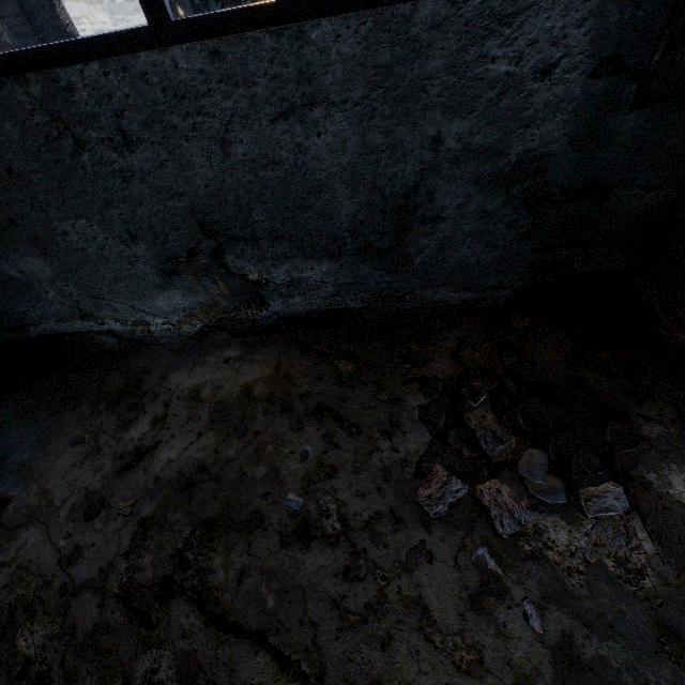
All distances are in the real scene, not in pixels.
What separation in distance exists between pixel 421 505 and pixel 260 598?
1.30 m

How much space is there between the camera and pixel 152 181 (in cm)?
268

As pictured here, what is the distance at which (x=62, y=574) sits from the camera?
265 centimetres

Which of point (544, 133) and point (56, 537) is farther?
point (56, 537)

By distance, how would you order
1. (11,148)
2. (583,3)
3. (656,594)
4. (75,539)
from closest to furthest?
(583,3) < (656,594) < (11,148) < (75,539)

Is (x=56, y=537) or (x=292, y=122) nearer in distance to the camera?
(x=292, y=122)

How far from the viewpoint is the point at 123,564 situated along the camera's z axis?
2.64m

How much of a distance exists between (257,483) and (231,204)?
2344mm

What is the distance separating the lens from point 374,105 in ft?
7.57

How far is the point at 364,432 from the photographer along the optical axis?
308cm

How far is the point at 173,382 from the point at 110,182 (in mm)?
2008

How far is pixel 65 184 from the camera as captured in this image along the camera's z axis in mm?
2697

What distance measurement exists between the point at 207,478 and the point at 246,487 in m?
0.39

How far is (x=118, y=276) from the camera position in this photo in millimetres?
3383

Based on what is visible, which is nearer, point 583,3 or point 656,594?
point 583,3

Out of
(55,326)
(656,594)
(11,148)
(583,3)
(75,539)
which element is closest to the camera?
(583,3)

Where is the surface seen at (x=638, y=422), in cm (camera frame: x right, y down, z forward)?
(244, 66, 282)

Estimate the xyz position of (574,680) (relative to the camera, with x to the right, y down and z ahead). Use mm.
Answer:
(1313, 1914, 1941)

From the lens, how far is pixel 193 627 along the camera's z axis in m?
2.33

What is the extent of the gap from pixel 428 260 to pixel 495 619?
9.04 ft

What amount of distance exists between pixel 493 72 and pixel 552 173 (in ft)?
3.02

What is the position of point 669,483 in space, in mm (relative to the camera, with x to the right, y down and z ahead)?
(2394, 1031, 2508)

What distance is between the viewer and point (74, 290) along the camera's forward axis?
138 inches
